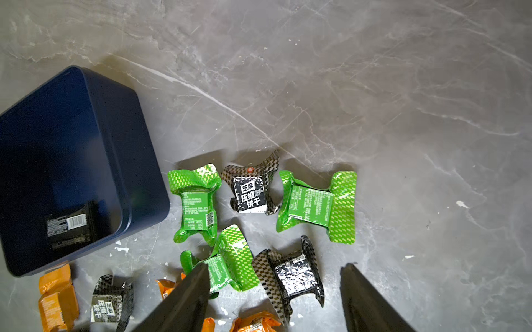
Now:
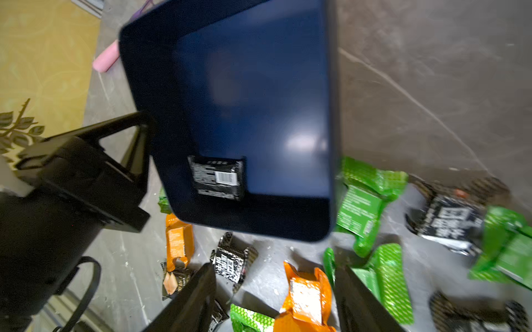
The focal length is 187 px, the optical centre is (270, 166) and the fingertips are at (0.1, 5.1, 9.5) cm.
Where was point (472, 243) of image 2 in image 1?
[268, 204]
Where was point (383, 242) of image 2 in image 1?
[226, 227]
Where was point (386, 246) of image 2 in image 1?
[227, 229]
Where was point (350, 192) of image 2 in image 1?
[185, 198]
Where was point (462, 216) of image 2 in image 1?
[253, 187]
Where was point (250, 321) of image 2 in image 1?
out of view
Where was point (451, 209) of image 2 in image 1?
[245, 185]
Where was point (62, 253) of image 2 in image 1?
out of view
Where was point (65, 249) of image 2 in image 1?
out of view
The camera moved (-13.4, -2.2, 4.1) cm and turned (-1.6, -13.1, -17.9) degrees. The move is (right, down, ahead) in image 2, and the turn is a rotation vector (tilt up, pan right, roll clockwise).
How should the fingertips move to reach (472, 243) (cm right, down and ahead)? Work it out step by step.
Match in image 1: (268, 204)
Lens distortion: small
With the camera's turn undone = (268, 204) rotated by (1.6, 13.1, 17.9) degrees = (300, 203)
Disparity in x = 300 - 472 = -172 px
Pixels from centre = 300 - 270 = 30 px
Depth = (focal length * move right - pixels from centre * move ahead) / disparity = (187 * (-13.4) - 30 * 4.1) / (-172) = (-2505.8 - 123) / (-172) = -2628.8 / (-172) = 15.3 cm
Right of the camera ≈ 16.6 cm
Down from the camera ≈ 5.9 cm
Offset = (right, down, depth) - fingertips = (16.6, 5.9, 15.3) - (0.1, 5.1, 9.5) = (16.5, 0.8, 5.8) cm
Would the fingertips close on that exact spot? no
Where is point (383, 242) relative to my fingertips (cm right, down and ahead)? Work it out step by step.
Match in image 1: (226, 227)
Lens distortion: small
With the camera's turn undone = (226, 227) rotated by (1.6, 13.1, 17.9) degrees = (254, 210)
Disparity in x = 254 - 383 = -129 px
Pixels from centre = 254 - 270 = -16 px
Depth = (focal length * move right - pixels from centre * move ahead) / disparity = (187 * (-13.4) - (-16) * 4.1) / (-129) = (-2505.8 - (-65.6)) / (-129) = -2440.2 / (-129) = 18.9 cm
Right of the camera ≈ 11.4 cm
Down from the camera ≈ 7.2 cm
Offset = (right, down, depth) - fingertips = (11.4, 7.2, 18.9) - (0.1, 5.1, 9.5) = (11.3, 2.1, 9.4) cm
Would the fingertips close on that exact spot? no
